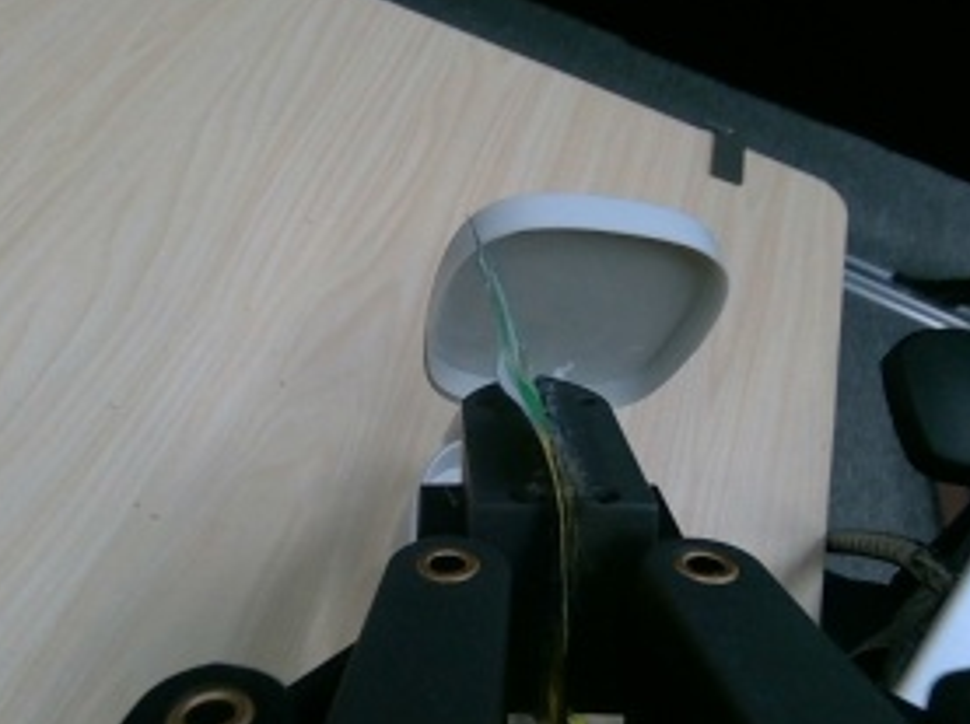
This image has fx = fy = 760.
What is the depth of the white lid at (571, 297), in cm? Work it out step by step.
Physical span ≈ 7.5 cm
Edges: (433, 295), (723, 301)
Span in the image = √((723 - 433)² + (301 - 295)²) = 290 px
Distance = focal length × physical span / span in the image = 760 × 7.5 / 290 = 19.7 cm
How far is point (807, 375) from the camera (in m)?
0.403
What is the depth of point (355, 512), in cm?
31.3
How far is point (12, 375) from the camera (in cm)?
31.1
